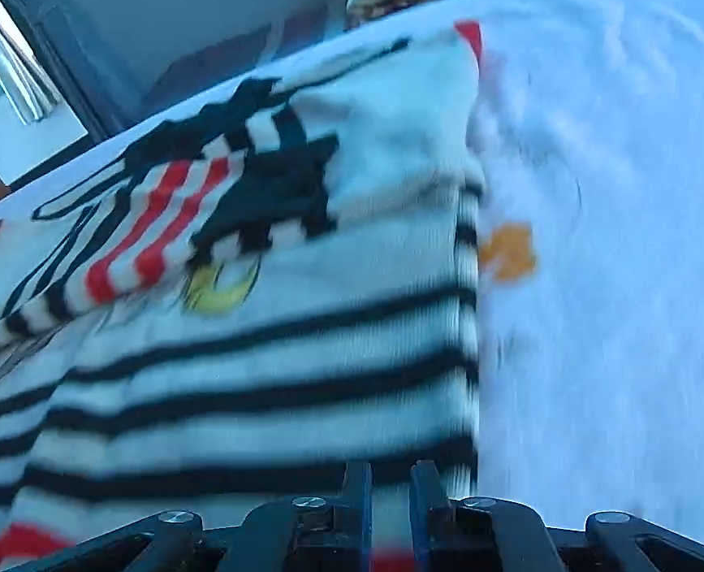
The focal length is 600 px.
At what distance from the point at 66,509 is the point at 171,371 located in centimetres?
8.5

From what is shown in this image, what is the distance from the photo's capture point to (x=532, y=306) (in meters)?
0.223

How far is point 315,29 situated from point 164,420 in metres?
1.497

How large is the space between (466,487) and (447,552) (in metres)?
0.094

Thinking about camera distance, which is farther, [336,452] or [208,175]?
[208,175]

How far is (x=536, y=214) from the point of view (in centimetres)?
25.9

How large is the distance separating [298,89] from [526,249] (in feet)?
0.882

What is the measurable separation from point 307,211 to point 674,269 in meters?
0.192

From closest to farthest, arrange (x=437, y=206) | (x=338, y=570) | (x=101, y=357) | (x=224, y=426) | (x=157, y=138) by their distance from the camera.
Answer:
(x=338, y=570), (x=224, y=426), (x=437, y=206), (x=101, y=357), (x=157, y=138)

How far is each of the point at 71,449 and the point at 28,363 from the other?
0.420 feet

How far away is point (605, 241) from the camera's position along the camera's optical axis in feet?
0.757

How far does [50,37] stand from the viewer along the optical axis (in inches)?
67.34

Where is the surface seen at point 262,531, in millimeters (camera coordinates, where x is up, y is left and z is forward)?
(-36, 14, 84)

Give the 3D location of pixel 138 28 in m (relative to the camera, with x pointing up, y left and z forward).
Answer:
(0.881, 0.733, 1.841)

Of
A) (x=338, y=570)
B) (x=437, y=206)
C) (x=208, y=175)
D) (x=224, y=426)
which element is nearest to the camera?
(x=338, y=570)

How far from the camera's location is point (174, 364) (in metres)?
0.286

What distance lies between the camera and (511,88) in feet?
1.145

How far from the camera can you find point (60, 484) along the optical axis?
0.250m

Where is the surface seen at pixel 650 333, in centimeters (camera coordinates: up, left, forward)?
(-1.5, -10.4, 19.2)

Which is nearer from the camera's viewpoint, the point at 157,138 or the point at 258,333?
the point at 258,333

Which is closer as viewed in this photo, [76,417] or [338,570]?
[338,570]

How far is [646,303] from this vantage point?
7.95 inches

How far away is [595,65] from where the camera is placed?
0.329 metres
